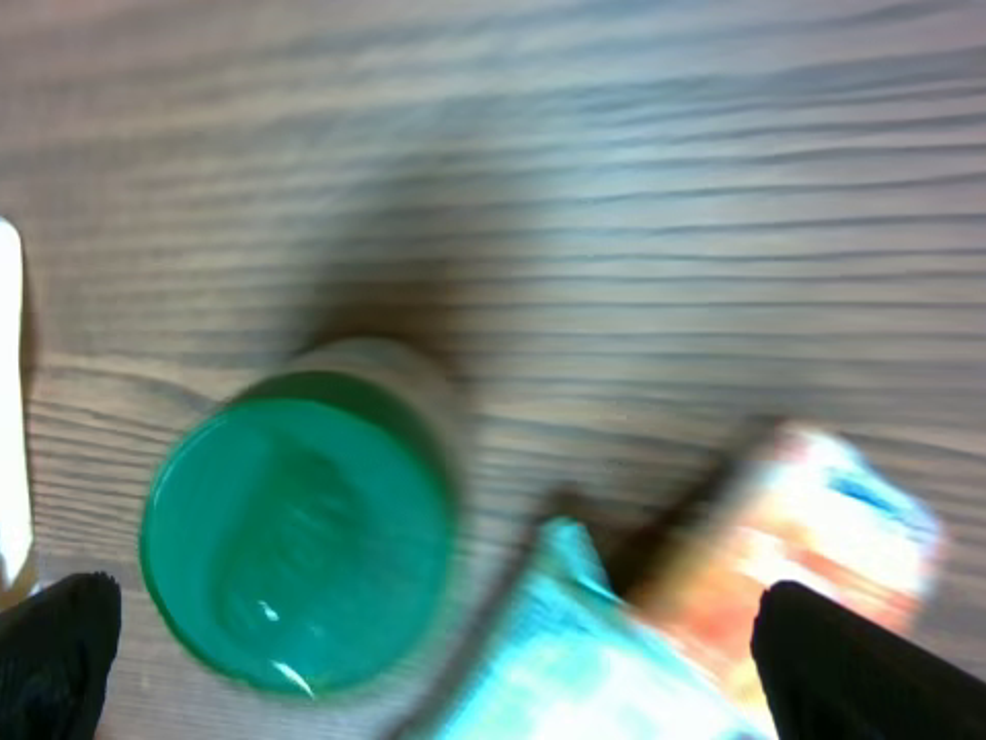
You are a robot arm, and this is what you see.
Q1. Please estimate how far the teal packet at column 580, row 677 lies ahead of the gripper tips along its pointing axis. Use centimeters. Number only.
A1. 6.8

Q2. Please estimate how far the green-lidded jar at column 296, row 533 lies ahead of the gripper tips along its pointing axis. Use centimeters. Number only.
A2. 3.5

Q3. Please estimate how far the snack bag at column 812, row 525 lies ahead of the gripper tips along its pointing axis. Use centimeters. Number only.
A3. 7.2

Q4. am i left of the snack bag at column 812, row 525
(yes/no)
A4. Yes.

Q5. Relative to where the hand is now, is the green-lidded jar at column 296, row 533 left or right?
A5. left

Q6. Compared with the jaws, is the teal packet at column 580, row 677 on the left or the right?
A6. right

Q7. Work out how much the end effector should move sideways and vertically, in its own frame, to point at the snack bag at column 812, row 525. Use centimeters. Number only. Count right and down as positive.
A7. (9.9, 4.0)

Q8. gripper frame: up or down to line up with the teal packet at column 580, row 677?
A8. down

